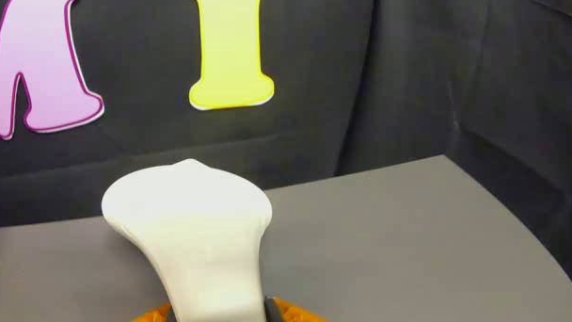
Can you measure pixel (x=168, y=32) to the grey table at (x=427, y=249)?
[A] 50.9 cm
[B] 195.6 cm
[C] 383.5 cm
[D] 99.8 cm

[A] 50.9 cm

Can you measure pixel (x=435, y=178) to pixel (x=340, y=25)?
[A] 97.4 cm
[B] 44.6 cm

[B] 44.6 cm

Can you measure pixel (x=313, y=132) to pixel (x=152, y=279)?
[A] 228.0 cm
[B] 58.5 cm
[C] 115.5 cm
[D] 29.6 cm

[B] 58.5 cm

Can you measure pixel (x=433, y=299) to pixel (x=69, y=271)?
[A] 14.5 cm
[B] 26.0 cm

[B] 26.0 cm

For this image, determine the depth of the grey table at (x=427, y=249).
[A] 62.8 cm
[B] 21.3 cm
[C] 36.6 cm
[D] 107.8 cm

[B] 21.3 cm

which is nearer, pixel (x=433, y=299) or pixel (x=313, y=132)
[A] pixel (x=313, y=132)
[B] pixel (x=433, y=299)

[B] pixel (x=433, y=299)

